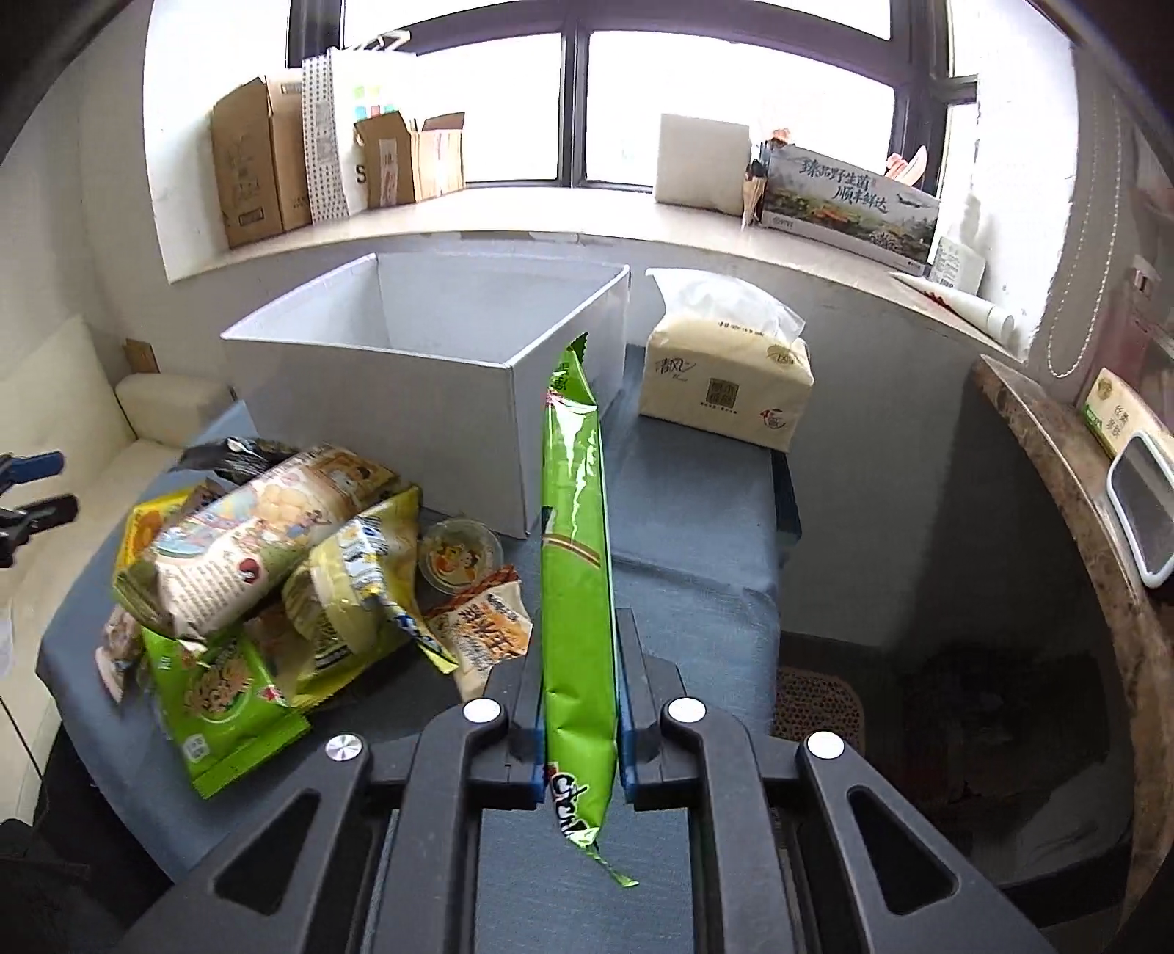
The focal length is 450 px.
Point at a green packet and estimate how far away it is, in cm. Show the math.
Pixel: (577, 561)
Opposite edges: (542, 600), (612, 597)
Size in the image = sqrt((612 - 542)^2 + (600 - 597)^2) = 70 px
Real size: about 1.4 cm
Depth = focal length * real size / size in the image = 450 * 1.4 / 70 = 9.0 cm
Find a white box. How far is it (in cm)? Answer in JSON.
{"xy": [417, 362], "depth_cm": 21.6}
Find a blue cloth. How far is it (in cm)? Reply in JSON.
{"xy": [690, 498], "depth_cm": 31.4}
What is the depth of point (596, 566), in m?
0.091
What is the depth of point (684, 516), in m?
0.301
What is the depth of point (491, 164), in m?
0.828
